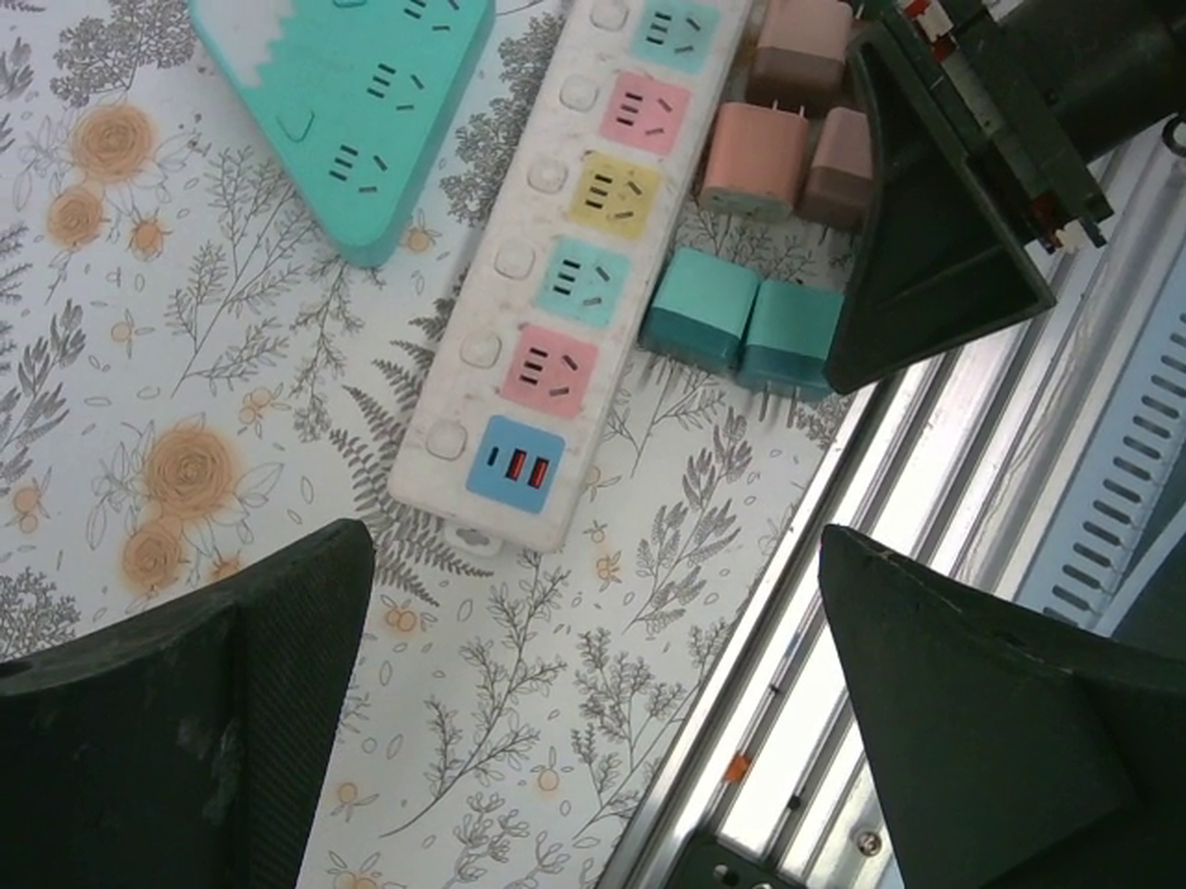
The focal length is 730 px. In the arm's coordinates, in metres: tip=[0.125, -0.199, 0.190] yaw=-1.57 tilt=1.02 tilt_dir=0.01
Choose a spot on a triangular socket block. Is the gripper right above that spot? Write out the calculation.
Triangular socket block: at (353, 93)
Going straight down, the gripper lands at: (603, 549)
Gap right in the picture: about -0.109 m
Gap up in the picture: about 0.199 m
Picture right, in the arm's axes = (cos(yaw), sin(yaw)) = (cos(-1.57), sin(-1.57)) = (0.001, -1.000)
Picture up, in the arm's axes = (-sin(yaw), cos(yaw)) = (1.000, 0.001)
Move = gap right * picture right + gap up * picture up = -0.109 * (0.001, -1.000) + 0.199 * (1.000, 0.001) = (0.199, 0.109) m
Target = tip + move = (0.125, -0.199) + (0.199, 0.109) = (0.324, -0.090) m
Distance to move = sqrt(0.199^2 + 0.109^2) = 0.227 m
Lined up (within 0.02 m)? 0.227 >= 0.02, so no
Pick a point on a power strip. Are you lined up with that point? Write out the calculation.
Power strip: at (556, 315)
Going straight down, the gripper lands at: (603, 549)
Gap right in the picture: about -0.019 m
Gap up in the picture: about 0.099 m
Picture right, in the arm's axes = (cos(yaw), sin(yaw)) = (cos(-1.57), sin(-1.57)) = (0.001, -1.000)
Picture up, in the arm's axes = (-sin(yaw), cos(yaw)) = (1.000, 0.001)
Move = gap right * picture right + gap up * picture up = -0.019 * (0.001, -1.000) + 0.099 * (1.000, 0.001) = (0.099, 0.019) m
Target = tip + move = (0.125, -0.199) + (0.099, 0.019) = (0.224, -0.180) m
Distance to move = sqrt(0.099^2 + 0.019^2) = 0.101 m
Lined up (within 0.02 m)? 0.101 >= 0.02, so no
